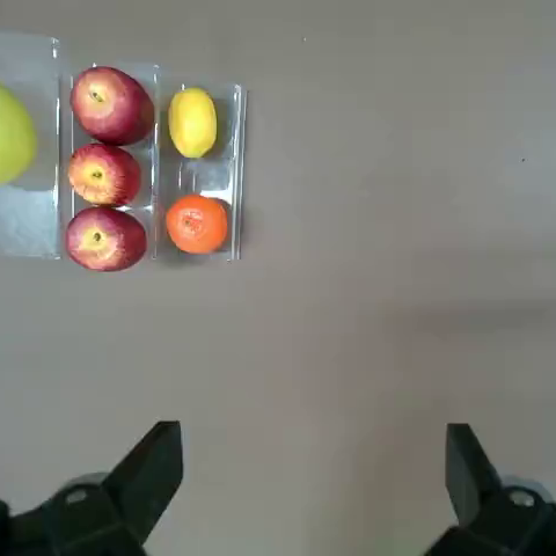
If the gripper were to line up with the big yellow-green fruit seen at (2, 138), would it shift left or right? left
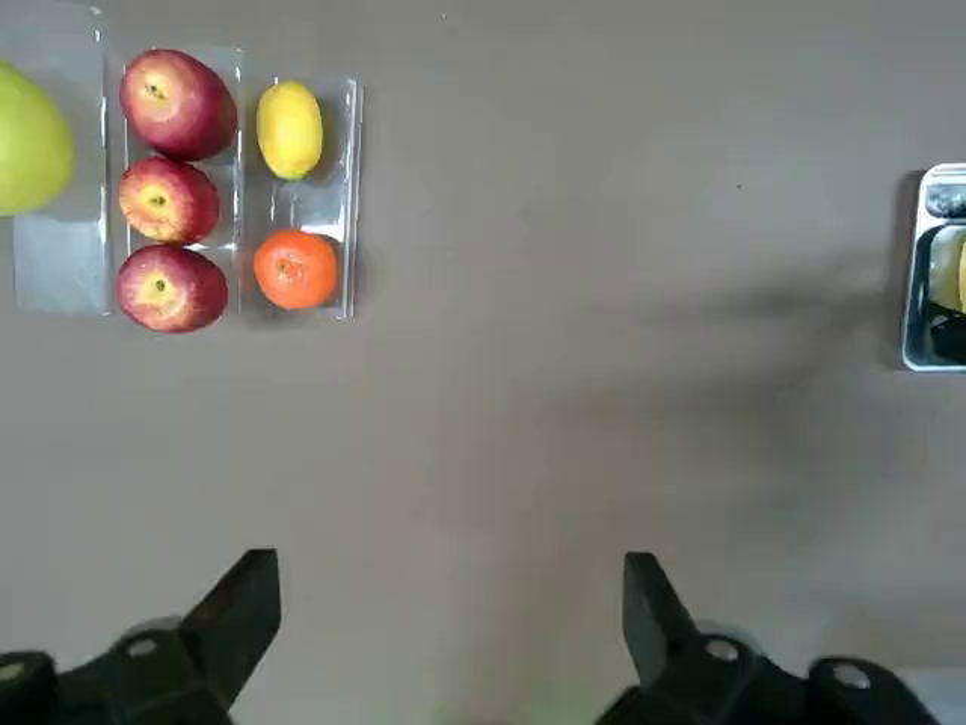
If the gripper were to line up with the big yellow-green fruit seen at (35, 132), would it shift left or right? left
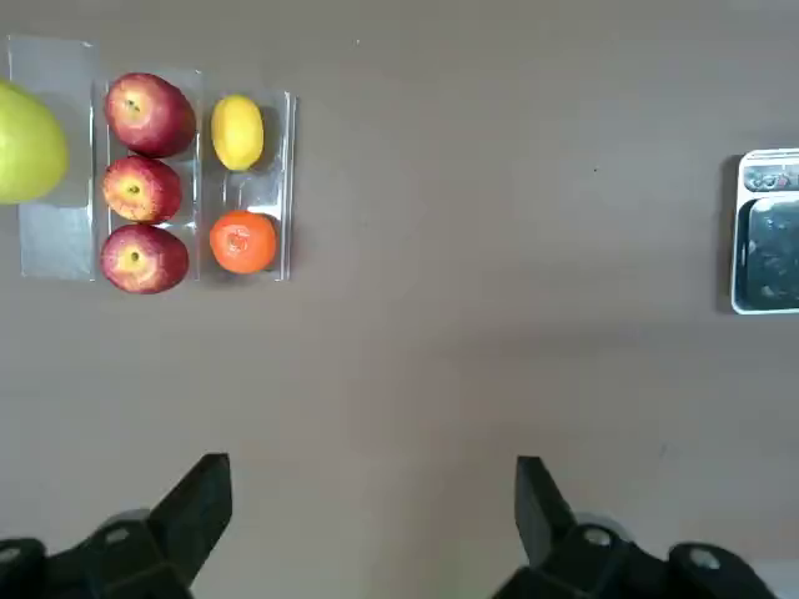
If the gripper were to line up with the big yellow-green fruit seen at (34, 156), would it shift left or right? left
